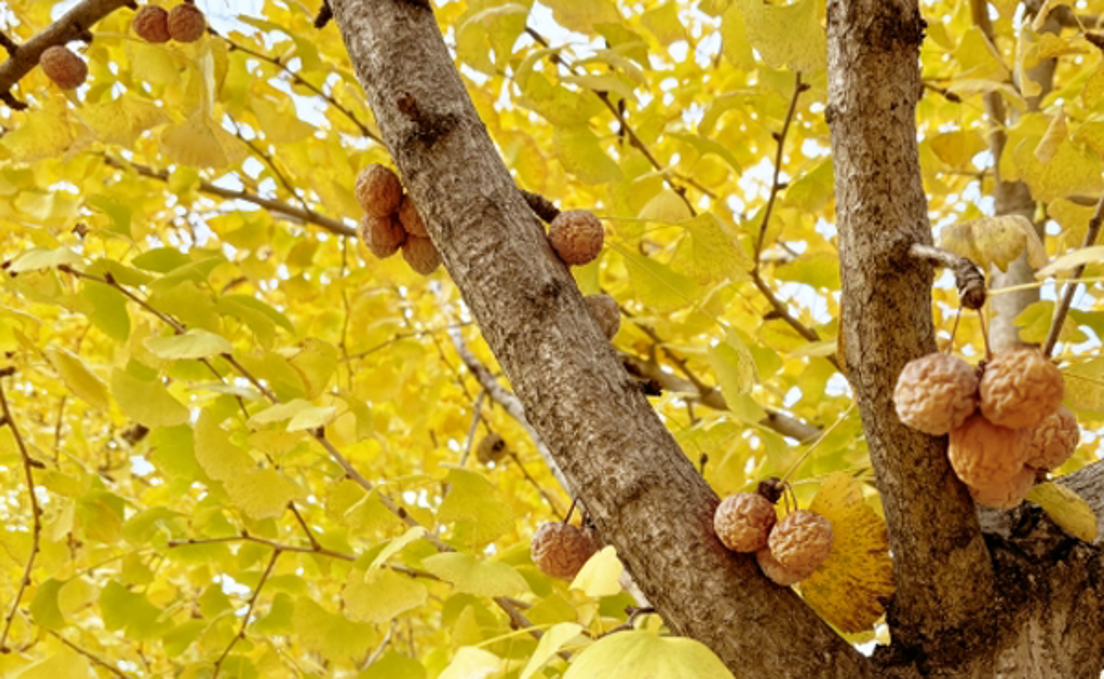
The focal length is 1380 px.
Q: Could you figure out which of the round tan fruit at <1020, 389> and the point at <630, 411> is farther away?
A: point at <630, 411>
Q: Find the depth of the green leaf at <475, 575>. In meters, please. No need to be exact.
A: 0.55
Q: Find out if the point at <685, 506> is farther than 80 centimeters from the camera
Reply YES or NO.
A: NO
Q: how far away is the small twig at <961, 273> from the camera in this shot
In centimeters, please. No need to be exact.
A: 40
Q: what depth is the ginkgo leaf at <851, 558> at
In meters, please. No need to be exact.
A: 0.49
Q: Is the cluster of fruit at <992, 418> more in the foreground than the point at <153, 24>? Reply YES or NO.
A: YES
